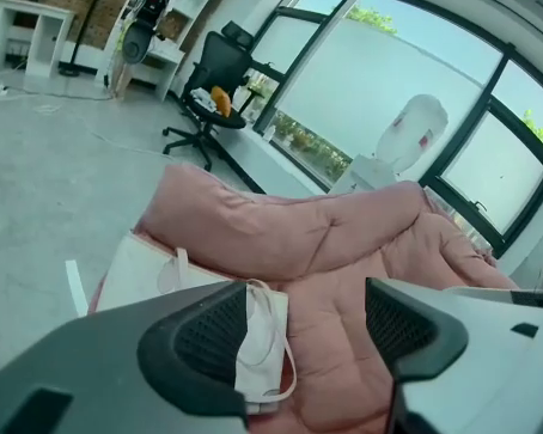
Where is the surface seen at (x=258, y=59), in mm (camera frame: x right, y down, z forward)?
(-257, -2055, 1912)

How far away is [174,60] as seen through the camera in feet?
6.36

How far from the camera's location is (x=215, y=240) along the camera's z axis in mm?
393

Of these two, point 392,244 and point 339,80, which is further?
point 339,80

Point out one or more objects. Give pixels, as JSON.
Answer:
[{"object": "backpack", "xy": [152, 270]}]

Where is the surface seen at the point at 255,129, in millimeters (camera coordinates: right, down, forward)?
(-214, -1007, 1993)

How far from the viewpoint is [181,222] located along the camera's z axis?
372 mm

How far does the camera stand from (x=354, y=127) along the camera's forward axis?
4.744 ft

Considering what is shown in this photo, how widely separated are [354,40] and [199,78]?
1588 millimetres

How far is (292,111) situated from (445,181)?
1676 millimetres

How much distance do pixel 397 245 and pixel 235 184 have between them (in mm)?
1575

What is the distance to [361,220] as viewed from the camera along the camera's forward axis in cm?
44.5

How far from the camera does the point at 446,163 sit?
983 millimetres

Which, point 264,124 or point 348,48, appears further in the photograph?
point 264,124

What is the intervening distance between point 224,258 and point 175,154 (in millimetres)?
1525

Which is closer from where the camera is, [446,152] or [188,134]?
[446,152]

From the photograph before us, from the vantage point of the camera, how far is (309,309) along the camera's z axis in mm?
428

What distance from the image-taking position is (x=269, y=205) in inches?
18.13
